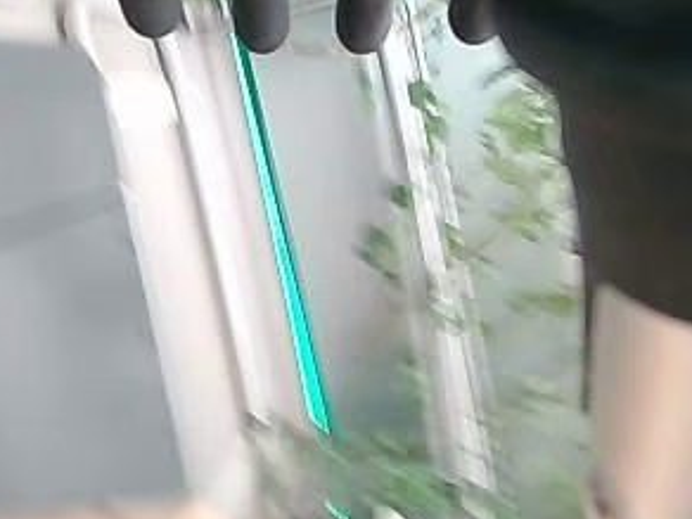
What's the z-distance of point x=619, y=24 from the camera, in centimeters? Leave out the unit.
6.5
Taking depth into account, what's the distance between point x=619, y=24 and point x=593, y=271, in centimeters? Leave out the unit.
4.3
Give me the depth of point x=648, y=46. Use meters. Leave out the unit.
0.064
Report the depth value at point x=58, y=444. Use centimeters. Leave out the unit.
56.4
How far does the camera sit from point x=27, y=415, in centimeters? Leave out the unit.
53.6
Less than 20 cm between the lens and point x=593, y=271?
Yep
